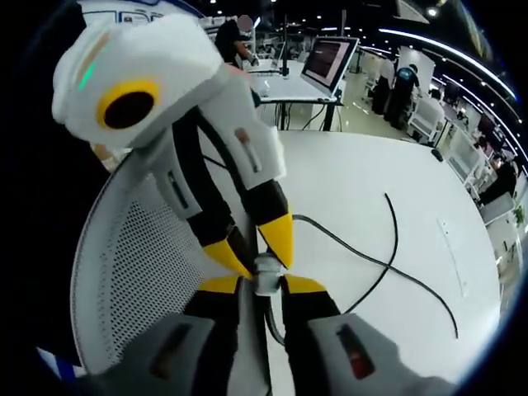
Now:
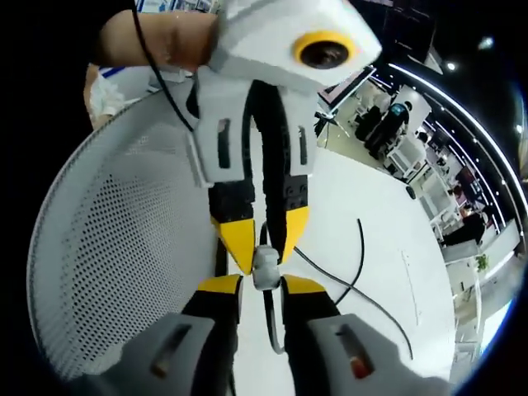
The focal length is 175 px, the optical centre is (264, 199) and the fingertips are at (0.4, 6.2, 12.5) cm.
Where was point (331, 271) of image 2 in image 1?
[365, 252]
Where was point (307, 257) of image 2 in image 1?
[338, 242]
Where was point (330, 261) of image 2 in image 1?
[362, 241]
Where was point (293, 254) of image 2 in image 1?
[323, 240]
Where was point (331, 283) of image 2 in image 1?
[366, 265]
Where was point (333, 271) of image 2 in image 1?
[368, 251]
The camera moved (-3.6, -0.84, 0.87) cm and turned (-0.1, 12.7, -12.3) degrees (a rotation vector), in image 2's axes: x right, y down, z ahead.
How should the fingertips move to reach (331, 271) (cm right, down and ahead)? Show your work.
In image 1: (365, 252)
Lens distortion: too large to triangulate
Depth by eye: about 32.5 cm
Right of the camera: about 14.0 cm
Down from the camera: about 15.1 cm
Offset = (right, down, depth) - fingertips = (14.0, 15.1, 32.5) - (0.4, 6.2, 12.5) = (13.6, 8.9, 20.0) cm
Between the fingers? no
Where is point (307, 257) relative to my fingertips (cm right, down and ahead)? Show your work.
In image 1: (338, 242)
Lens distortion: too large to triangulate
Depth by eye: about 32.8 cm
Right of the camera: about 8.6 cm
Down from the camera: about 11.6 cm
Offset = (right, down, depth) - fingertips = (8.6, 11.6, 32.8) - (0.4, 6.2, 12.5) = (8.2, 5.4, 20.3) cm
Between the fingers? no
